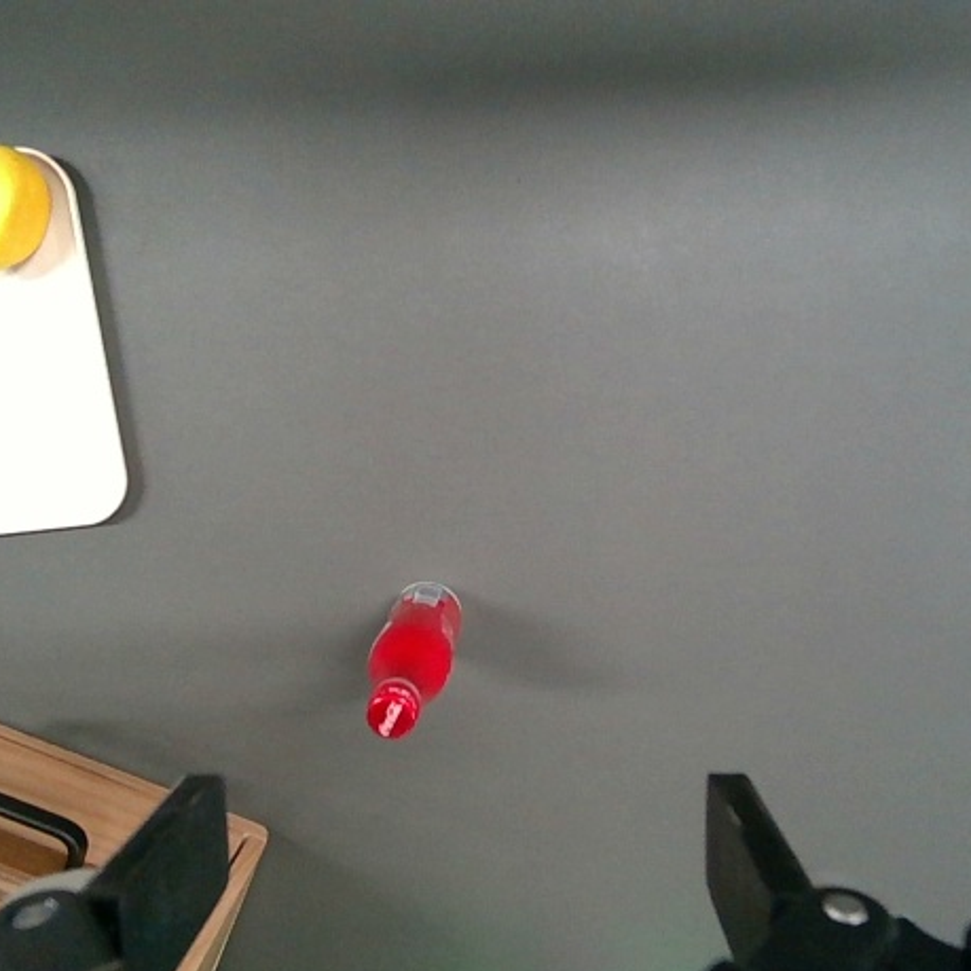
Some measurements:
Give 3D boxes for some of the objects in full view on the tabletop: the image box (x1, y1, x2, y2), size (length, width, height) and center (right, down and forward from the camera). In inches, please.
red bottle: [366, 582, 461, 738], [2.0, 1.7, 6.8], [-1.8, 4.0, 21.1] in

